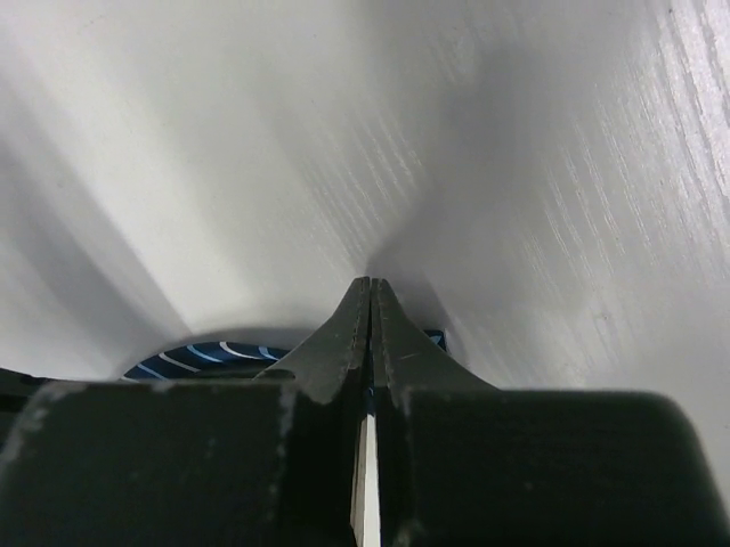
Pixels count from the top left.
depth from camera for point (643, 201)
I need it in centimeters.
12.7 cm, roughly.
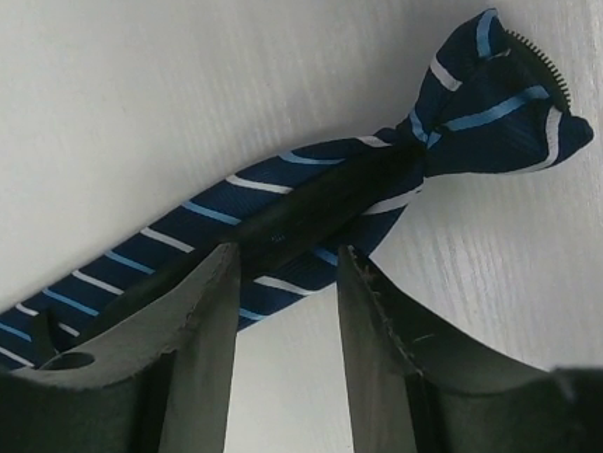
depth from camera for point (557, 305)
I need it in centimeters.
18.4 cm, roughly.
